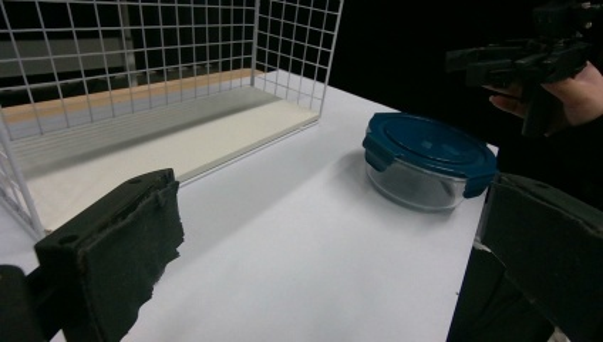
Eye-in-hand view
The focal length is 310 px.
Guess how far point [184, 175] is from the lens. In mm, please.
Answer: 318
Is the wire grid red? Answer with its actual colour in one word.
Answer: White
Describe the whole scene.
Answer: A white tabletop holds a clear round container with a blue lid, with a white wire grid structure on the left. Dark, worn gripper fingers reach in from the lower left and right edges. At the upper right, a hand holds a black device against a dark background.
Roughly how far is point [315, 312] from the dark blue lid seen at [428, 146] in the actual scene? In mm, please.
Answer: 242
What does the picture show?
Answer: A clear round container with a blue lid sits on a white table near a white wire rack, with dark gripper fingers in the foreground.
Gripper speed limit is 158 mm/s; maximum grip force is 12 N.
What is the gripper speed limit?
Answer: The gripper speed limit is 158 mm/s.
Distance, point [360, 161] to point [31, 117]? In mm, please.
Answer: 416
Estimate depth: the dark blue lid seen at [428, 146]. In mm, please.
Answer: 368
